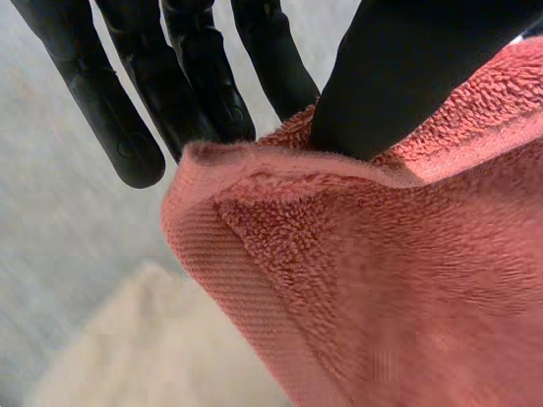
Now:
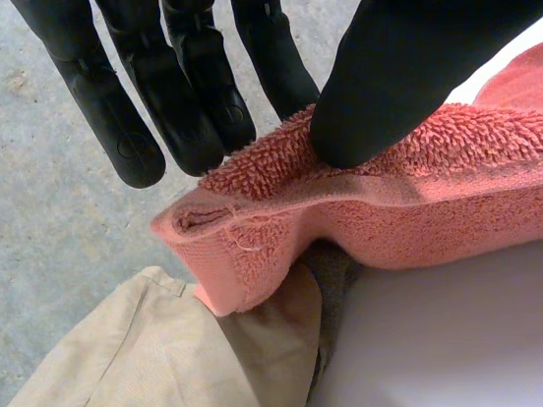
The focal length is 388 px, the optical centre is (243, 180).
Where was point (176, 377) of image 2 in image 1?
[198, 362]
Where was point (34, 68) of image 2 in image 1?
[38, 77]
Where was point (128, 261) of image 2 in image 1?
[127, 254]
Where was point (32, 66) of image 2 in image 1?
[36, 75]
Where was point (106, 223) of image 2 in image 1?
[107, 221]
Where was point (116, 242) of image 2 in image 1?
[116, 238]
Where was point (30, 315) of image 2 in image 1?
[38, 304]
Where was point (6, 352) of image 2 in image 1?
[16, 338]
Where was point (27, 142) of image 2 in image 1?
[32, 147]
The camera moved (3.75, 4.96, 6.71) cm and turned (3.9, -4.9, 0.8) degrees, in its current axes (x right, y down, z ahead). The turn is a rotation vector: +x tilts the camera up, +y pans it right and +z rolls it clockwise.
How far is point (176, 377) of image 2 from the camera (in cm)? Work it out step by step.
Match in image 1: (198, 362)
Lens distortion: small
With the camera's turn undone = (198, 362) rotated by (-3.9, 4.9, -0.8) degrees = (233, 395)
Disparity in x = 233 - 176 = 57 px
Pixels from centre = 233 - 243 = -10 px
Depth = (focal length · move right - pixels from centre · move ahead) / disparity = (388 · 3.75 - (-10) · 6.71) / 57 = (1455 - (-67.1)) / 57 = 1522.1 / 57 = 26.7 cm
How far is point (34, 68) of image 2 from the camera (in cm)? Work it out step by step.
Match in image 1: (38, 77)
Lens distortion: small
With the camera's turn undone = (38, 77) rotated by (-3.9, 4.9, -0.8) degrees = (80, 111)
Disparity in x = 80 - 34 = 46 px
Pixels from centre = 80 - 243 = -163 px
Depth = (focal length · move right - pixels from centre · move ahead) / disparity = (388 · 3.75 - (-163) · 6.71) / 46 = (1455 - (-1093.73)) / 46 = 2548.73 / 46 = 55.4 cm
